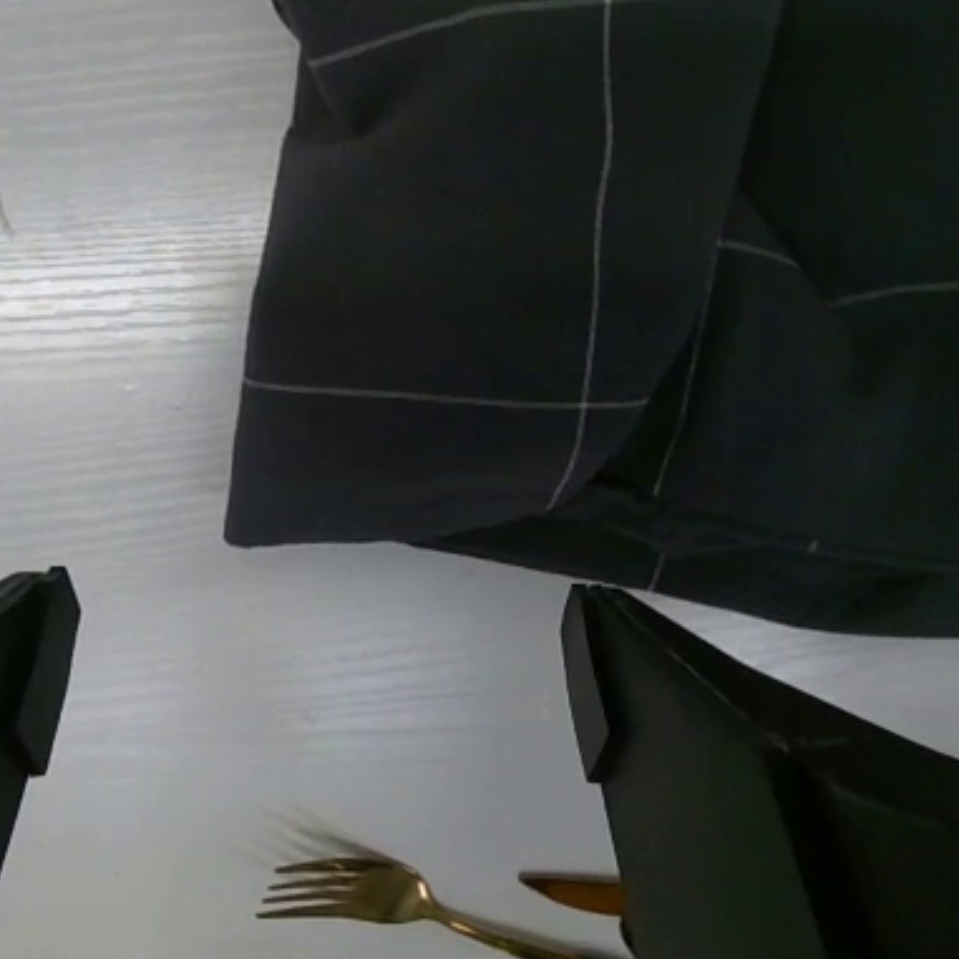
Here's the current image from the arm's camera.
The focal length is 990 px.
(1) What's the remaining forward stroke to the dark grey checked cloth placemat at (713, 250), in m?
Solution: 0.104 m.
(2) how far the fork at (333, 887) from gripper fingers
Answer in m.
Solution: 0.204 m.
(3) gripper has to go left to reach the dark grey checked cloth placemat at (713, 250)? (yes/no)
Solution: No.
